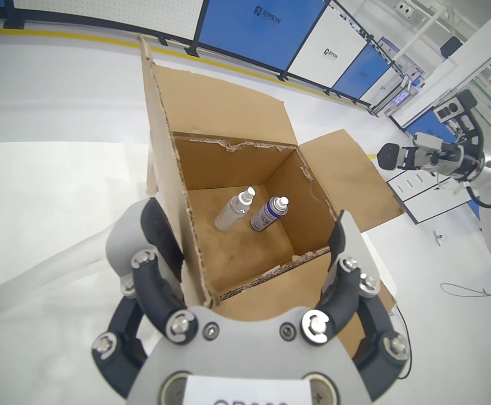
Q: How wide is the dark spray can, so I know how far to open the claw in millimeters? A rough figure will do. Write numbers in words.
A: Thirty-nine millimetres.
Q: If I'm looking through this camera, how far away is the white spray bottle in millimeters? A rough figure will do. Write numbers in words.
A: Three hundred twenty-two millimetres.
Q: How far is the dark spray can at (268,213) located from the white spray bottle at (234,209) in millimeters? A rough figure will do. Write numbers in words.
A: Eighty-four millimetres.
